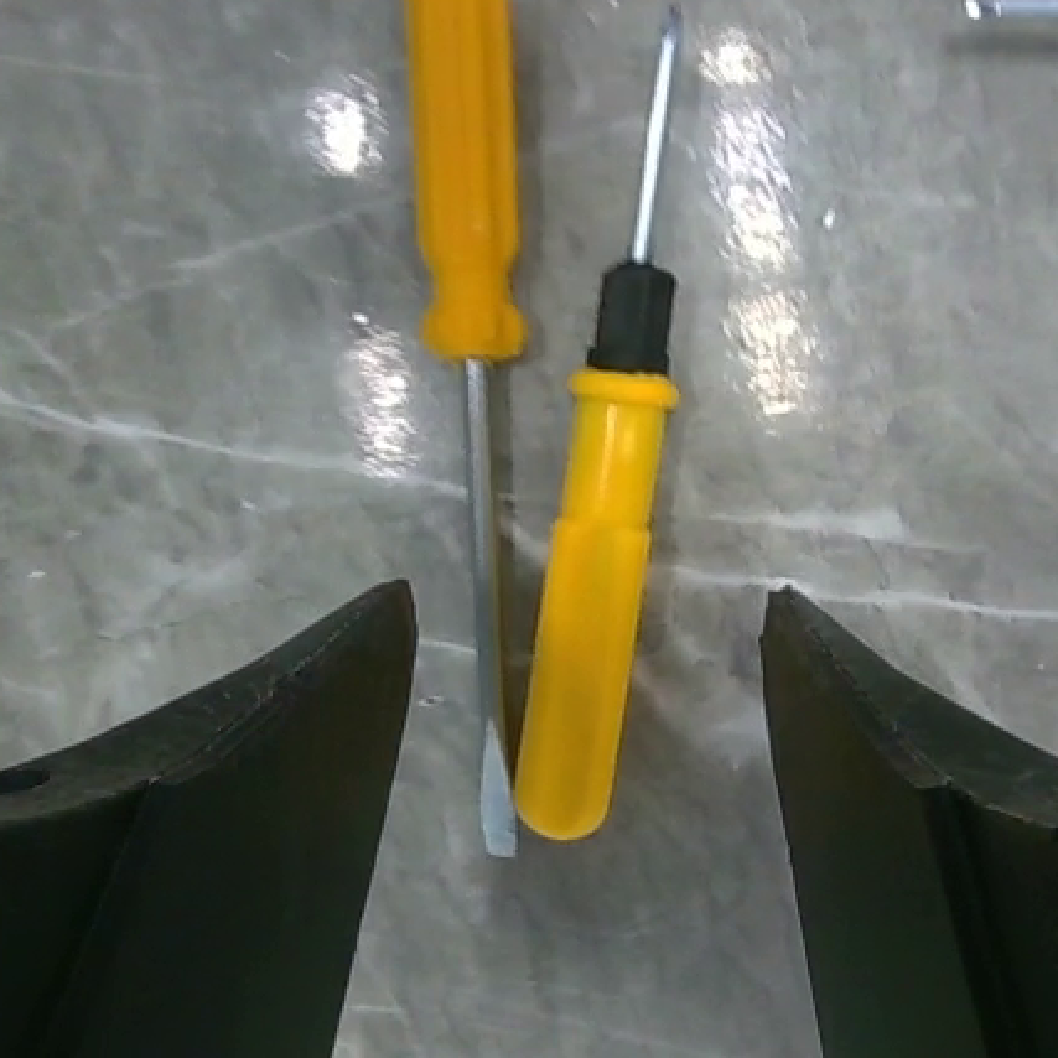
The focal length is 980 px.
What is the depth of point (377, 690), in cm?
12.7
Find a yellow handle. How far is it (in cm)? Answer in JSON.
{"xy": [588, 618], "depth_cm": 16.3}
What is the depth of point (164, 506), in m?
0.184
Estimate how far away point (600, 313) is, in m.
0.166
